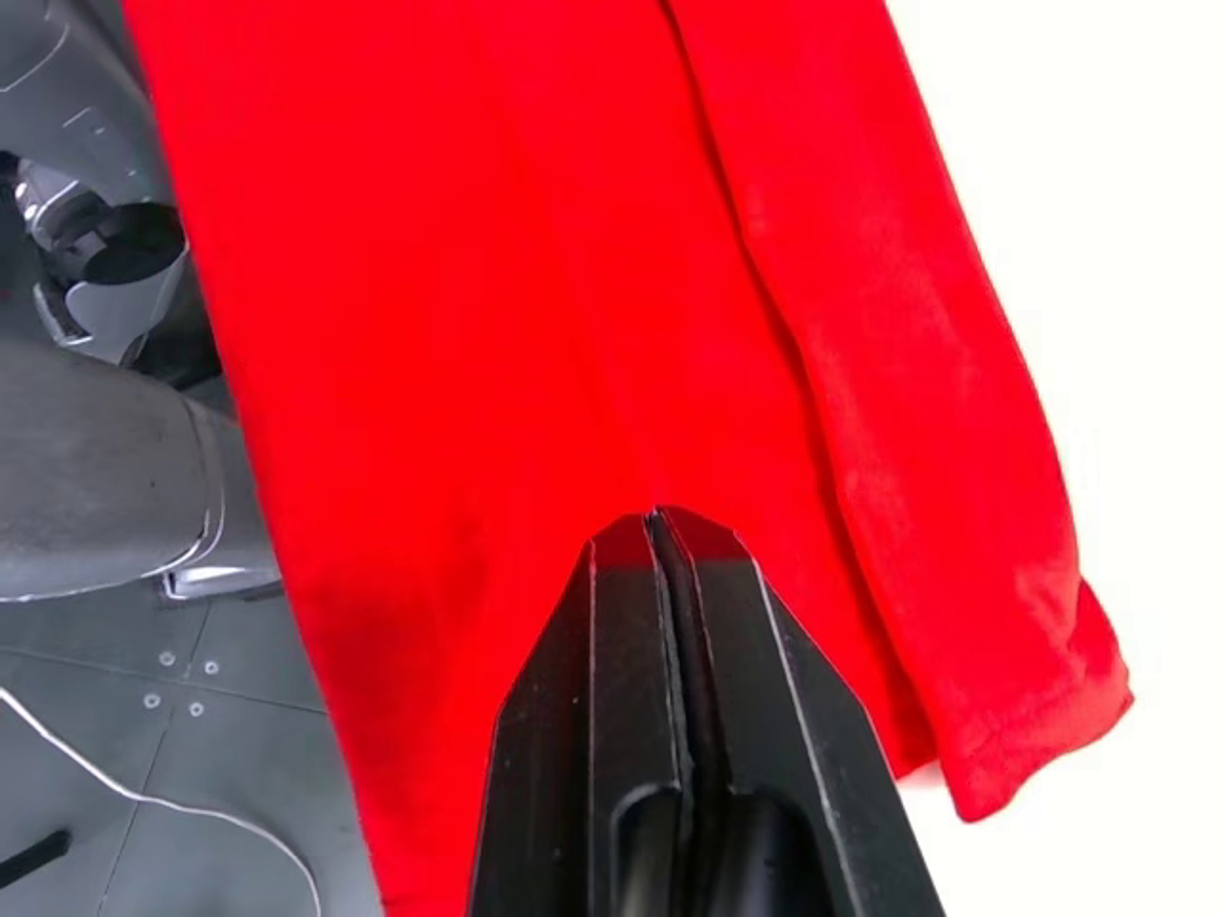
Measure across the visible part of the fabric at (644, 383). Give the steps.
True size ≈ 18.8 cm
Edges: (261, 490), (990, 288)
Size in the image = √((990 - 261)² + (490 - 288)²) = 756 px
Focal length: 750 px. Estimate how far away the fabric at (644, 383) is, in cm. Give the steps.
Depth = focal length · true size / size in the image = 750 · 18.8 / 756 = 18.7 cm
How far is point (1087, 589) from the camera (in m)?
0.183
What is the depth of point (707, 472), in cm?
16.4
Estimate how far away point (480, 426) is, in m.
0.165
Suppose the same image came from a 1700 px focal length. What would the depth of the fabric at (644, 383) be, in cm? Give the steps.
Depth = focal length · true size / size in the image = 1700 · 18.8 / 756 = 42.3 cm
